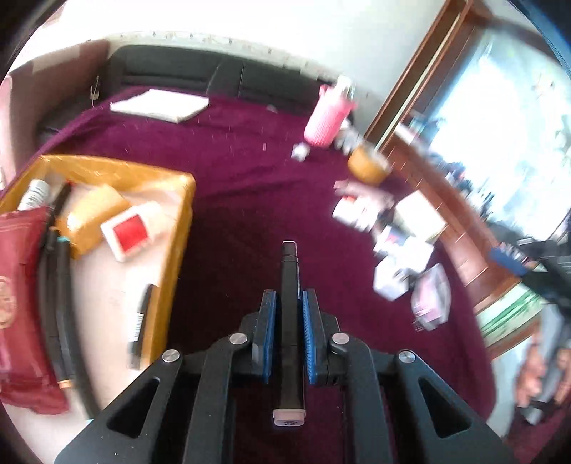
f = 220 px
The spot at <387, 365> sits 7cm from the camera.
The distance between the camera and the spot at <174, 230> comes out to 15cm.
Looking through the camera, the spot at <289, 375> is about 8cm away.
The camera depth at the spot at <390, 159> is 124cm.
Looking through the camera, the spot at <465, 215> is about 74cm away.
